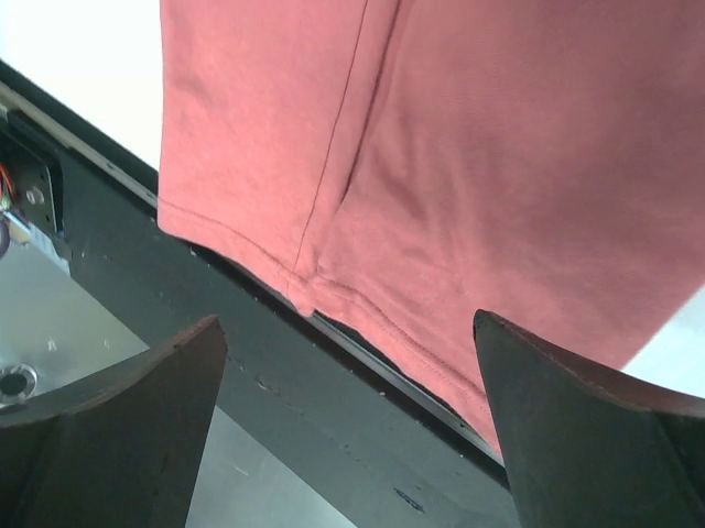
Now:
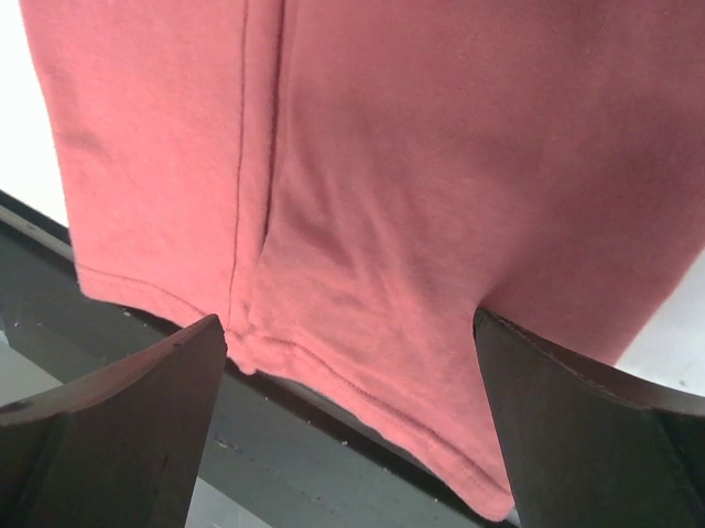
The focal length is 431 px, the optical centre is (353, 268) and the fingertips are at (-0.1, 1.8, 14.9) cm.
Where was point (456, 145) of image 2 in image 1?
[545, 116]
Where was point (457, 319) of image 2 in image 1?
[515, 278]
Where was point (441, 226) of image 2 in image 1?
[518, 189]
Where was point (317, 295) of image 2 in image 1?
[388, 244]
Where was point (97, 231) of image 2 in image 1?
[185, 169]
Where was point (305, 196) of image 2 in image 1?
[394, 151]
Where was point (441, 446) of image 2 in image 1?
[479, 398]
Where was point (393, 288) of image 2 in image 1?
[461, 244]
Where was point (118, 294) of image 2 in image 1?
[192, 231]
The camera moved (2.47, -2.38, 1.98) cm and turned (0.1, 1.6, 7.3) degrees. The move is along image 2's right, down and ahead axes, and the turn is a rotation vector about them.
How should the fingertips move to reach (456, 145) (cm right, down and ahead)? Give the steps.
Match in image 1: (545, 116)
Lens distortion: small
Corrected for the turn = (545, 116) rotated by (-0.1, -1.6, -7.3) degrees = (510, 96)
Parallax in x = 510 - 456 = 54 px
Pixels from centre = 510 - 353 = 157 px
Depth = (focal length * move right - pixels from centre * move ahead) / parallax = (431 * 2.47 - 157 * 1.98) / 54 = (1064.57 - 310.86) / 54 = 753.71 / 54 = 14.0 cm
Right of the camera = (x - centre x) * depth / focal length = (456 - 353) * 14.0 / 431 = 3.3 cm
Down from the camera = (y - centre y) * depth / focal length = (145 - 268) * 14.0 / 431 = -4.0 cm
From the fingertips = (right, down, depth) - fingertips = (3.3, -4.0, 14.0) - (-0.1, 1.8, 14.9) = (3.4, -5.8, -0.9) cm
Is that point where the fingertips would close? no
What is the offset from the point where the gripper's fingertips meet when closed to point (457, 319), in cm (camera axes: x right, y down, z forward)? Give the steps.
Match in image 1: (515, 278)
Lens distortion: small
Corrected for the turn = (515, 278) rotated by (-0.1, -1.6, -7.3) degrees = (501, 259)
Parallax in y = 259 - 319 = -60 px
Pixels from centre = 259 - 268 = -9 px
Depth = (focal length * move down - pixels from centre * move ahead) / parallax = (431 * (-2.38) - (-9) * 1.98) / (-60) = (-1025.78 - (-17.82)) / (-60) = -1007.96 / (-60) = 16.8 cm
Right of the camera = (x - centre x) * depth / focal length = (457 - 353) * 16.8 / 431 = 4.1 cm
Down from the camera = (y - centre y) * depth / focal length = (319 - 268) * 16.8 / 431 = 2.0 cm
From the fingertips = (right, down, depth) - fingertips = (4.1, 2.0, 16.8) - (-0.1, 1.8, 14.9) = (4.2, 0.2, 1.9) cm
Is that point where the fingertips would close? maybe
